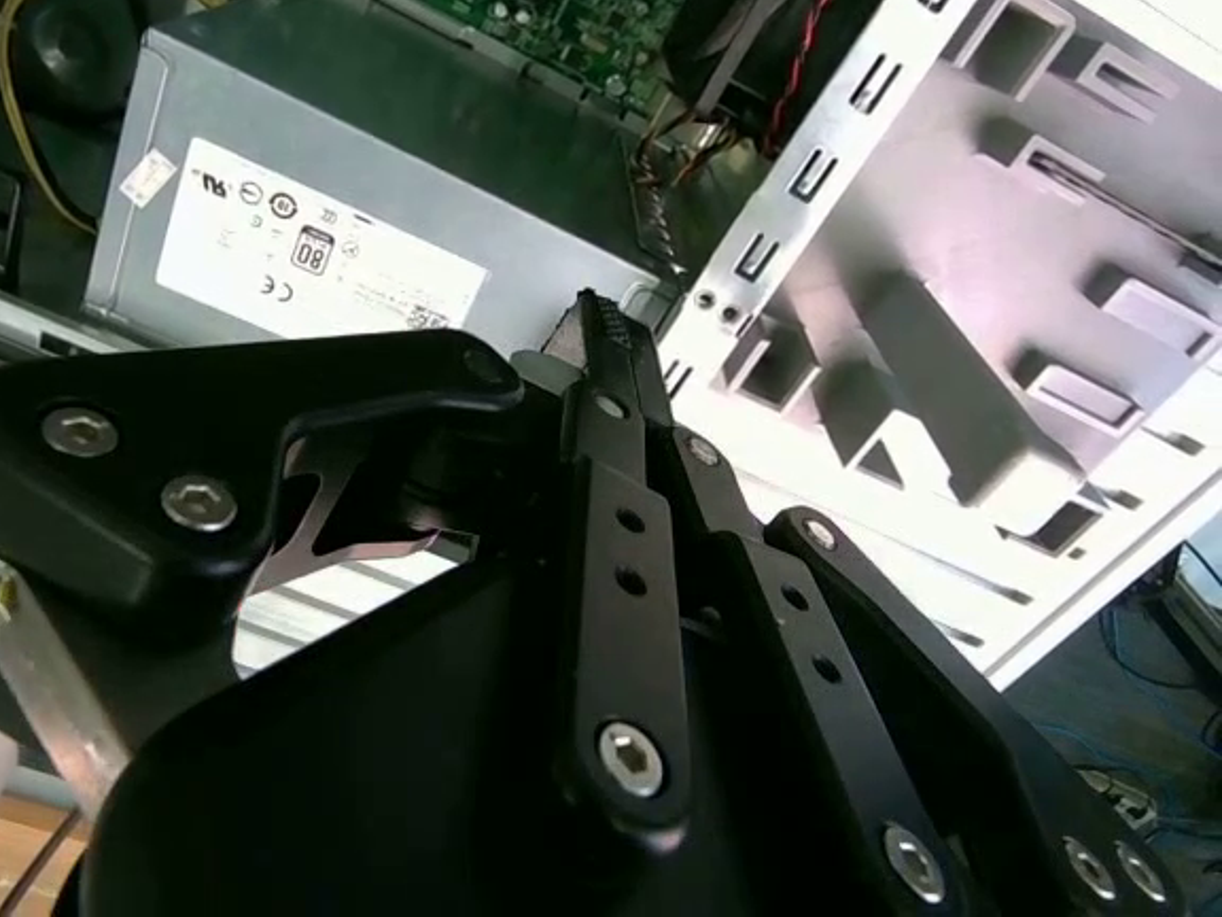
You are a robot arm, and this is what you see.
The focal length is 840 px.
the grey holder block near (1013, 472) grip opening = 3.0 cm.
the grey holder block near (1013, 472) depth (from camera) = 25.5 cm.
